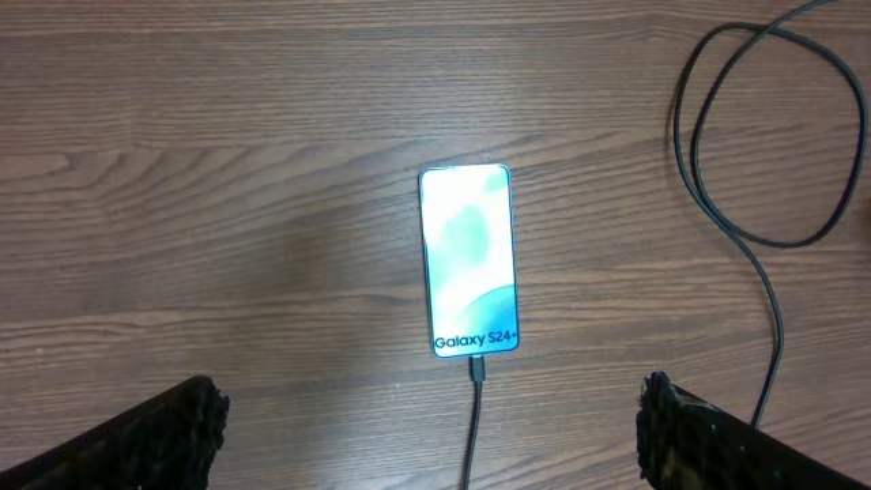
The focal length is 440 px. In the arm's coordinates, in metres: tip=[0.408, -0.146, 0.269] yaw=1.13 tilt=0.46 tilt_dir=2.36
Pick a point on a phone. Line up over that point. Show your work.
Phone: at (467, 219)
Going straight down, the gripper lands at: (381, 278)
Offset right in the image: about 0.070 m
Offset up in the image: about 0.049 m
Image right, in the arm's axes = (cos(yaw), sin(yaw)) = (cos(1.13), sin(1.13)) = (0.427, 0.904)
Image up, in the arm's axes = (-sin(yaw), cos(yaw)) = (-0.904, 0.427)
Move = offset right * image right + offset up * image up = 0.070 * (0.427, 0.904) + 0.049 * (-0.904, 0.427) = (-0.014, 0.084) m
Goal = tip + move = (0.408, -0.146) + (-0.014, 0.084) = (0.394, -0.062) m
Length of the move = sqrt((-0.014)^2 + 0.084^2) = 0.085 m
Lined up before the move (within 0.02 m)? 0.085 >= 0.02, so no
